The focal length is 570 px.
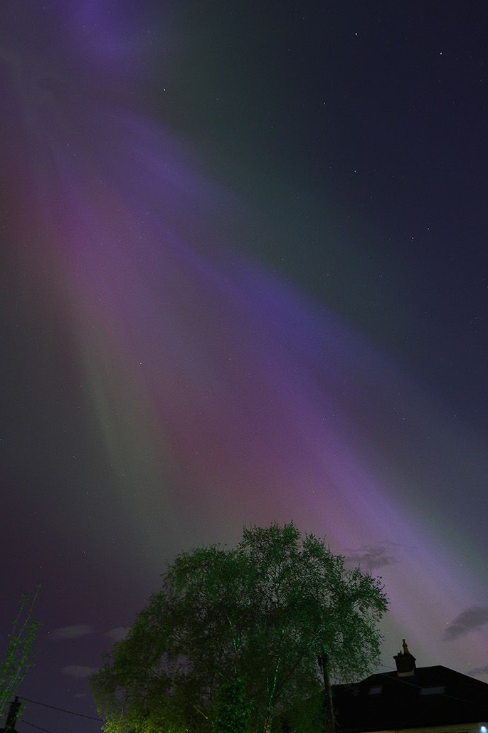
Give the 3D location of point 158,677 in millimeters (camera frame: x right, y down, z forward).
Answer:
(-4037, 14895, 25313)

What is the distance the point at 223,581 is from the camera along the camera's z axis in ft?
86.5

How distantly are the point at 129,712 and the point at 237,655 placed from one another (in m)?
6.06

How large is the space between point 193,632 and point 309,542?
7.08m

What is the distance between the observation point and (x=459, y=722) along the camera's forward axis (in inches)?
1108

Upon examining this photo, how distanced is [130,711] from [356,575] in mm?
12425

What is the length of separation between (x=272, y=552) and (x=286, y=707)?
6860mm

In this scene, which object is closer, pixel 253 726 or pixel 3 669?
pixel 3 669

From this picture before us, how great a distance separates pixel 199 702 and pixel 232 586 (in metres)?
5.30

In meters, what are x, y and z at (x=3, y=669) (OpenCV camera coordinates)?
(-4.97, 6.37, 11.09)

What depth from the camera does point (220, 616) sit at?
26.0 meters

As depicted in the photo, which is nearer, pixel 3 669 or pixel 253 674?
pixel 3 669

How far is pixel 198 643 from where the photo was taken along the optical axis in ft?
83.8

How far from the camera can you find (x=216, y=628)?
25790 mm

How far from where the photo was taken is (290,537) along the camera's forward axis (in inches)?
1091

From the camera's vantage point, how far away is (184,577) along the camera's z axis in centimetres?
2694

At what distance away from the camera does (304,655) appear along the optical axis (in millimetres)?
24686

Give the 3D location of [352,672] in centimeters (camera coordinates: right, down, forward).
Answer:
(499, 1436, 2489)

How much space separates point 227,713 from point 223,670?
48.5 feet

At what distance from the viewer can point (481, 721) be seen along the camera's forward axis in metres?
27.6
